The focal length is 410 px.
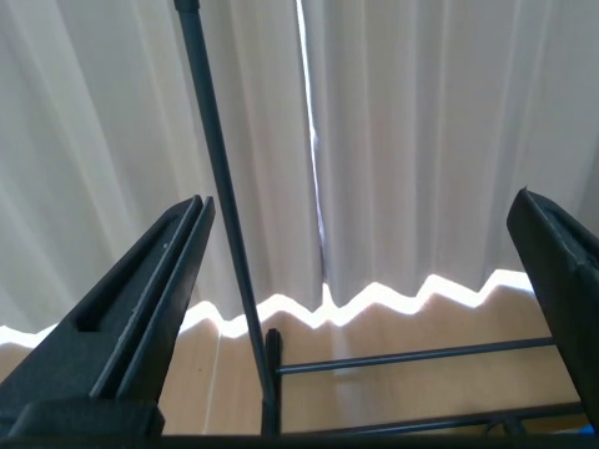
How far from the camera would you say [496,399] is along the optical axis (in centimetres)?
80.2

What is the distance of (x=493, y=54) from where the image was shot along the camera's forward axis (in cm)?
72.1

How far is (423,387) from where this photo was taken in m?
0.848

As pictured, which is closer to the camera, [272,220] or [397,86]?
[397,86]

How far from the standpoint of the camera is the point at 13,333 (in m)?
1.089

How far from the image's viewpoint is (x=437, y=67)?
73.4 cm

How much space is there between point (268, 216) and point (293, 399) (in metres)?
0.398

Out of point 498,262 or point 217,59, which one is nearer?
point 217,59

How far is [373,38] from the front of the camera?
2.337 feet

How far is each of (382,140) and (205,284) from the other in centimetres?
55.0

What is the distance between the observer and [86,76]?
2.434 feet

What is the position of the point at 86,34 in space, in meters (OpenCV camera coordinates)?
(-0.356, -0.321, 0.705)

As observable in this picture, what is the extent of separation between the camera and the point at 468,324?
96.0 centimetres

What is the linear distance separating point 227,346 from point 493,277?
69.7 centimetres

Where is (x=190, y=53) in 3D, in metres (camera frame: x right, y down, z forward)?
(-0.125, -0.198, 0.475)

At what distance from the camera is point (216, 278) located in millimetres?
976

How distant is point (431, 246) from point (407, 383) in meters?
0.316

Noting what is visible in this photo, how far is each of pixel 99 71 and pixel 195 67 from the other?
355 millimetres

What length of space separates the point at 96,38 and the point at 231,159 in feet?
0.979

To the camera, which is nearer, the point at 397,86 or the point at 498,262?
the point at 397,86

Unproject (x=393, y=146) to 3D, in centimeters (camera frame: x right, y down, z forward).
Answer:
(19.2, -16.1, 81.9)
